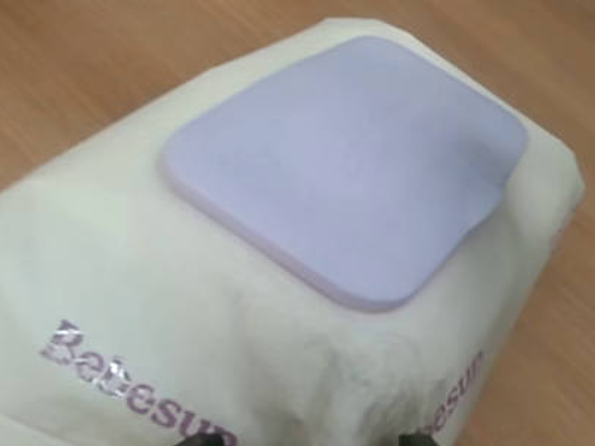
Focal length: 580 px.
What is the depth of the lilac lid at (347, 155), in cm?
15.2
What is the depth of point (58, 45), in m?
0.242
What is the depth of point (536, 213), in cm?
18.0
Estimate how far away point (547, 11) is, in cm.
47.4
